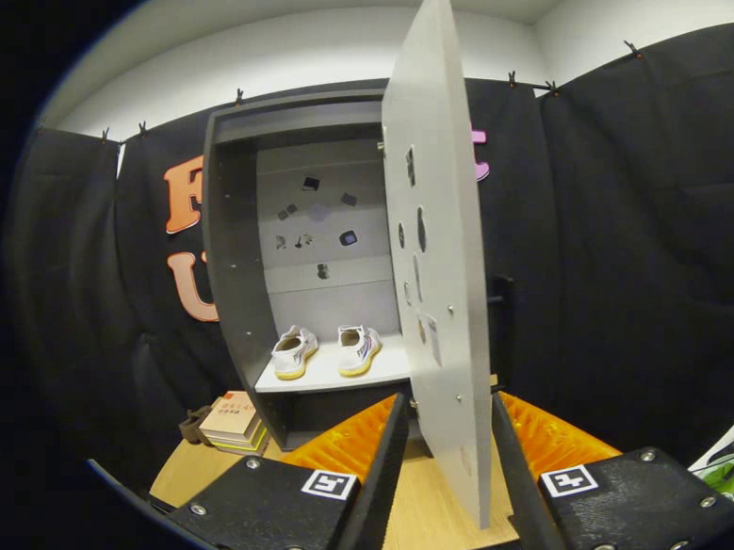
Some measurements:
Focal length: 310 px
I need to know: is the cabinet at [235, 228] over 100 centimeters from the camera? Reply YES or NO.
NO
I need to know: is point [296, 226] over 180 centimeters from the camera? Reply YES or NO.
NO
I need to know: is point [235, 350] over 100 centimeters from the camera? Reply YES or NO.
NO
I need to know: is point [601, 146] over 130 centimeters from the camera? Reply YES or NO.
NO
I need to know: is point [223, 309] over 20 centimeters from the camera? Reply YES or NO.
YES
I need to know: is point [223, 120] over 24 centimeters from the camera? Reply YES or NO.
YES
